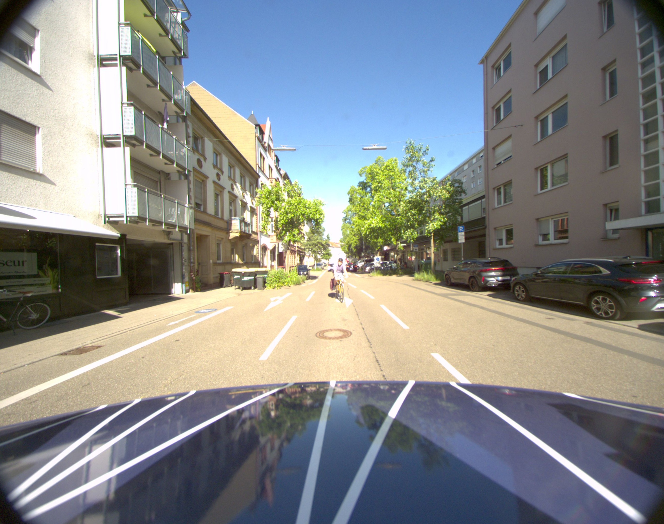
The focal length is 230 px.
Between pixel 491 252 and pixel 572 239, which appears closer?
pixel 572 239

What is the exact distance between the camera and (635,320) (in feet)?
19.7

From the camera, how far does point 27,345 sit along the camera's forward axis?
537 cm

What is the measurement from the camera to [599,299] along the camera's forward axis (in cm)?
596

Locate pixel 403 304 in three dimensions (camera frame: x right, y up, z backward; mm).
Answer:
(2667, -1528, -8874)

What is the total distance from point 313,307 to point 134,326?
17.9 ft

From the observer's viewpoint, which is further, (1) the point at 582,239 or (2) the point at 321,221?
(2) the point at 321,221

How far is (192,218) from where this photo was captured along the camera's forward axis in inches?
444

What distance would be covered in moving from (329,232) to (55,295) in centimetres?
3621

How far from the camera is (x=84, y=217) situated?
7.70 metres

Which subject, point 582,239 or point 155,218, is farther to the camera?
point 582,239

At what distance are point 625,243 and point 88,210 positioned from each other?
19.3 m

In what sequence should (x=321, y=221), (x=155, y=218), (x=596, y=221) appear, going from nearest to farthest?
(x=155, y=218) → (x=596, y=221) → (x=321, y=221)

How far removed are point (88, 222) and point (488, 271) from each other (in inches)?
608

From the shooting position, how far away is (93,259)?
7955mm

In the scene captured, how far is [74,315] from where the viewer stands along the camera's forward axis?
7330mm

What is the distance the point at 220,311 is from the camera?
354 inches

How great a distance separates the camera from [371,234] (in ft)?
82.4

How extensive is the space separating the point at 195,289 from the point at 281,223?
340 inches

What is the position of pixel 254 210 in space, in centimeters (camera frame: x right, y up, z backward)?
(-811, 553, -2389)

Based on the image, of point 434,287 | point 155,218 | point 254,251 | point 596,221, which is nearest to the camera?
point 155,218

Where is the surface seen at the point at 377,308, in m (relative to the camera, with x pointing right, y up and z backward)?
(1.57, -1.56, -8.24)

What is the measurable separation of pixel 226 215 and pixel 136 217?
32.5ft
